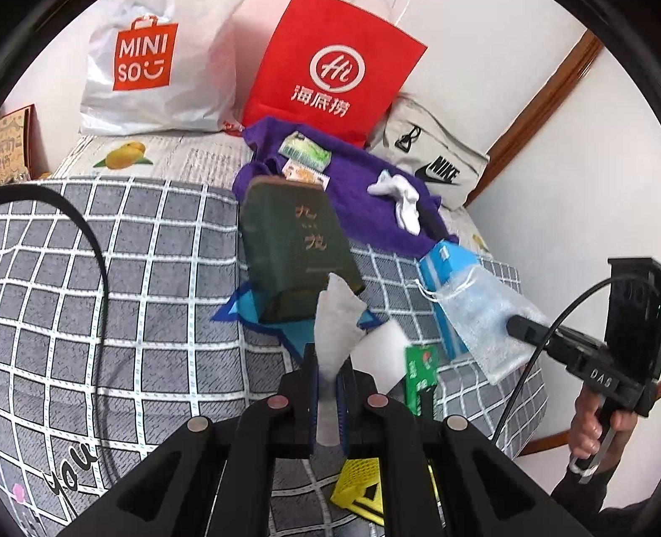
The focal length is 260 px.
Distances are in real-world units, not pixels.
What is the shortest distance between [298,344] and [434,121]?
500mm

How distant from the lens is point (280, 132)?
376 millimetres

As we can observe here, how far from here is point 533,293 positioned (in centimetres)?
58.6

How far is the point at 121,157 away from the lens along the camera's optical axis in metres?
0.23

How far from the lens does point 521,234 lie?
62.7 centimetres

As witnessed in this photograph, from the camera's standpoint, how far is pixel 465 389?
271 millimetres

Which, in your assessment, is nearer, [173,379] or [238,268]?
[173,379]

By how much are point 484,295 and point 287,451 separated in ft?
0.65

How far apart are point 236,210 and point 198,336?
141mm

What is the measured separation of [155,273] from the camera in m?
0.18

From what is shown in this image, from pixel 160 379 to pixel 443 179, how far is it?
593 millimetres

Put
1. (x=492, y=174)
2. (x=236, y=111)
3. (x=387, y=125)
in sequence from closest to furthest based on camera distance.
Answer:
(x=236, y=111) → (x=387, y=125) → (x=492, y=174)

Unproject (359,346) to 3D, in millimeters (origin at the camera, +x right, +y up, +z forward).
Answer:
(24, -63, 202)

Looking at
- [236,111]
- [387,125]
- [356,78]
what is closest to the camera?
[356,78]

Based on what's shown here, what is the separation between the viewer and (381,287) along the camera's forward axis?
0.30 m

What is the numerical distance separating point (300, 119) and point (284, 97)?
1.97 inches

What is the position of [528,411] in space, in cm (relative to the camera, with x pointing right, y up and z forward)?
(37.2, -25.7, 31.6)

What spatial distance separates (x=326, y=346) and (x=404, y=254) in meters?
0.28

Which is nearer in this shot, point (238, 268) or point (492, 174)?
point (238, 268)

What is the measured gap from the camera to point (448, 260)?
0.32 m

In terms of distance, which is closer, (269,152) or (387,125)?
(269,152)

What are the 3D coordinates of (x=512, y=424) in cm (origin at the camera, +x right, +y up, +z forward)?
(29.5, -24.2, 27.8)

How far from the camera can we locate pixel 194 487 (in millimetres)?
40
